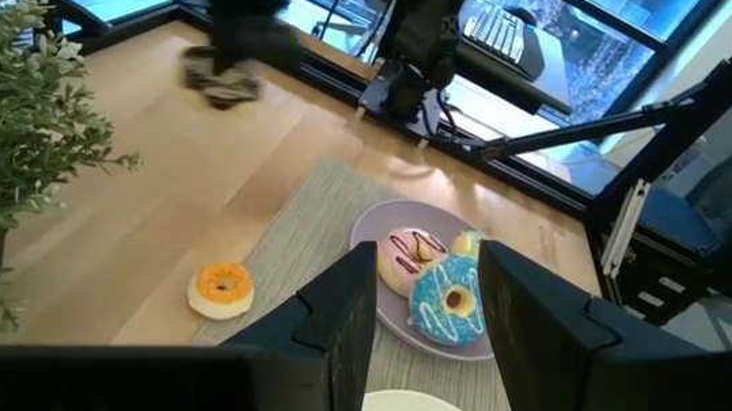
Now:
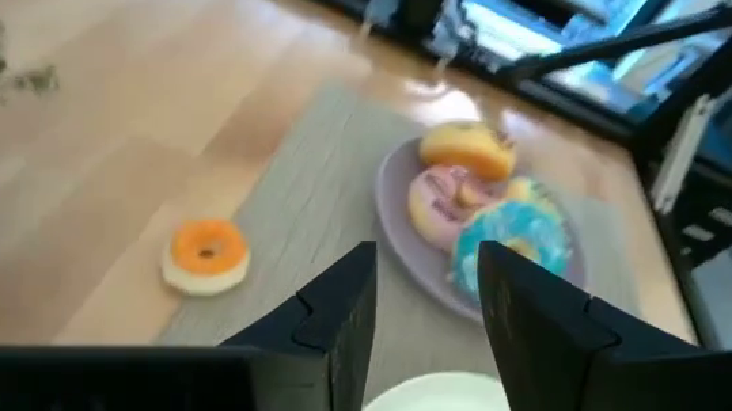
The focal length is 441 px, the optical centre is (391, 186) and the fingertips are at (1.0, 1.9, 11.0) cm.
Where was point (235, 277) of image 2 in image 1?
[242, 307]
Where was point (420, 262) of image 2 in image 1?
[387, 307]
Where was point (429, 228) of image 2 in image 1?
[393, 279]
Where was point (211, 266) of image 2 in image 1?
[225, 297]
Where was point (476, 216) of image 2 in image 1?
[426, 269]
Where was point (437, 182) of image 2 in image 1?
[404, 241]
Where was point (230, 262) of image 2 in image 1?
[239, 295]
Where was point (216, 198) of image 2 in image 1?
[230, 246]
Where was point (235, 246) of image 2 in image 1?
[244, 283]
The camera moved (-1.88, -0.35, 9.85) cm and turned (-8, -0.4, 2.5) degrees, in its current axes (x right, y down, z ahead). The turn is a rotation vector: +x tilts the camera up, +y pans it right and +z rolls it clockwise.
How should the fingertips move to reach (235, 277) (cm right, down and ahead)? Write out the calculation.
Match in image 1: (242, 307)
Lens distortion: small
Corrected for the turn = (242, 307) rotated by (8, 0.4, -2.5) degrees = (254, 249)
Disparity in y = 249 - 277 = -28 px
Pixels from centre = 249 - 186 = 63 px
Depth = (focal length × move down - pixels from centre × move ahead) / disparity = (441 × (-0.35) - 63 × 9.85) / (-28) = (-154.35 - 620.55) / (-28) = -774.9 / (-28) = 27.7 cm
Right of the camera = (x - centre x) × depth / focal length = (235 - 391) × 27.7 / 441 = -9.8 cm
Down from the camera = (y - centre y) × depth / focal length = (277 - 186) × 27.7 / 441 = 5.7 cm
From the fingertips = (right, down, depth) - fingertips = (-9.8, 5.7, 27.7) - (1.0, 1.9, 11.0) = (-10.8, 3.8, 16.7) cm
Between the fingers? no
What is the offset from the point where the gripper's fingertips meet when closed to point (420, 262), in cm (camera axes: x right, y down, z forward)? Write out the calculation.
Match in image 1: (387, 307)
Lens distortion: small
Corrected for the turn = (387, 307) rotated by (8, 0.4, -2.5) degrees = (394, 243)
Disparity in x = 394 - 420 = -26 px
Pixels from centre = 394 - 391 = 3 px
Depth = (focal length × move right - pixels from centre × move ahead) / disparity = (441 × (-1.88) - 3 × 9.85) / (-26) = (-829.08 - 29.55) / (-26) = -858.63 / (-26) = 33.0 cm
Right of the camera = (x - centre x) × depth / focal length = (420 - 391) × 33.0 / 441 = 2.2 cm
Down from the camera = (y - centre y) × depth / focal length = (262 - 186) × 33.0 / 441 = 5.7 cm
From the fingertips = (right, down, depth) - fingertips = (2.2, 5.7, 33.0) - (1.0, 1.9, 11.0) = (1.2, 3.8, 22.0) cm
Between the fingers? no
